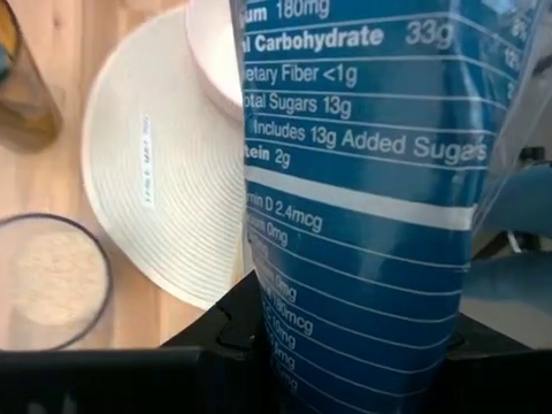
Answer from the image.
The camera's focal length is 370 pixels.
How much farther the surface at column 108, row 67 is than the surface at column 275, row 367 from the camera: 331 millimeters.
The Euclidean distance from the surface at column 306, row 251 to the surface at column 275, row 367 measures 26 millimeters.
Relative to the camera, the surface at column 339, row 372 sits at a depth of 61 millimeters.
The surface at column 344, row 326 has a depth from the camera of 59 millimeters.
